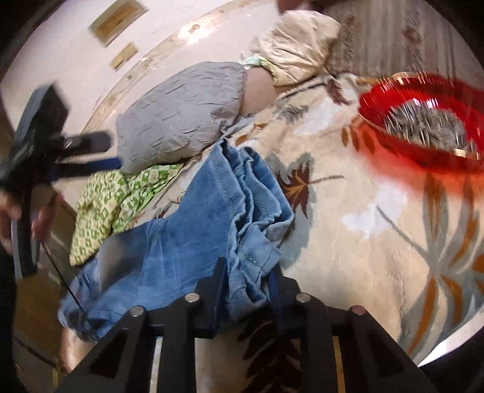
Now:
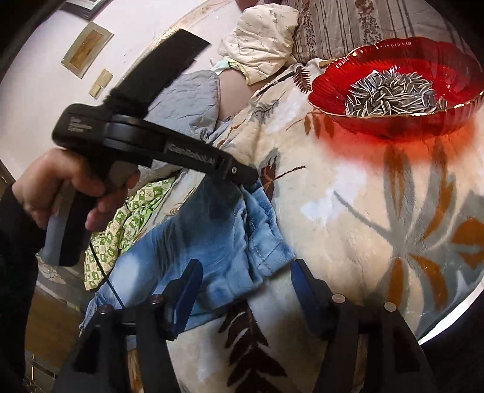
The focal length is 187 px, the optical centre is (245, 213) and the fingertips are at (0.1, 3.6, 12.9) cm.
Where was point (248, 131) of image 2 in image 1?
[275, 128]
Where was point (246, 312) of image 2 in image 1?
[273, 321]
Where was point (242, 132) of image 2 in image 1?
[268, 128]
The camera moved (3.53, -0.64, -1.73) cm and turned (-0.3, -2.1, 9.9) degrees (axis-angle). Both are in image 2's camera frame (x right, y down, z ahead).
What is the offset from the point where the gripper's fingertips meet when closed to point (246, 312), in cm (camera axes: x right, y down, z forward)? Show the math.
In image 1: (273, 321)
Lens distortion: too large to triangulate
Estimated depth ≈ 12.7 cm
Right of the camera ≈ 0.1 cm
Down from the camera ≈ 7.5 cm
Offset = (right, down, depth) - fingertips = (0.1, 7.5, 12.7) - (0.1, 3.6, 12.9) = (0.0, 3.9, -0.2) cm
Would the fingertips close on that exact spot? no
